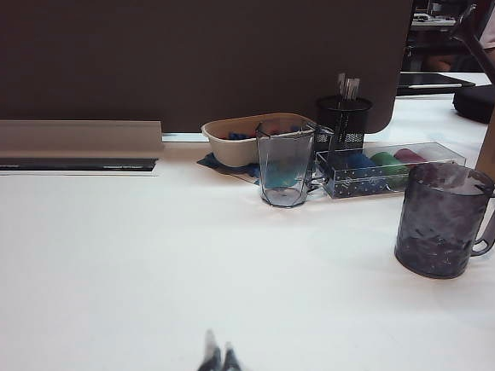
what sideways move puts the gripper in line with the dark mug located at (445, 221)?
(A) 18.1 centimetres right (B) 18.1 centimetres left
A

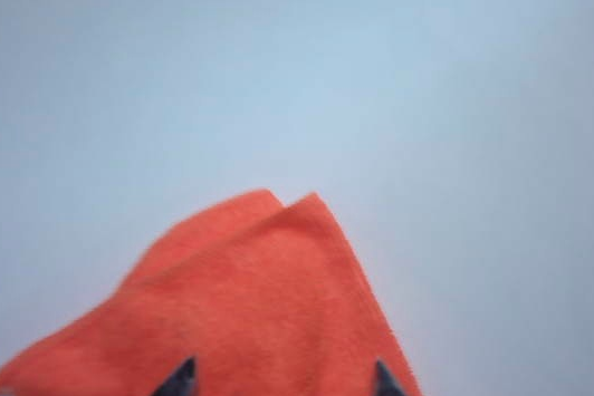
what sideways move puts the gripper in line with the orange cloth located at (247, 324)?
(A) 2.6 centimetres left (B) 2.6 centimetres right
A

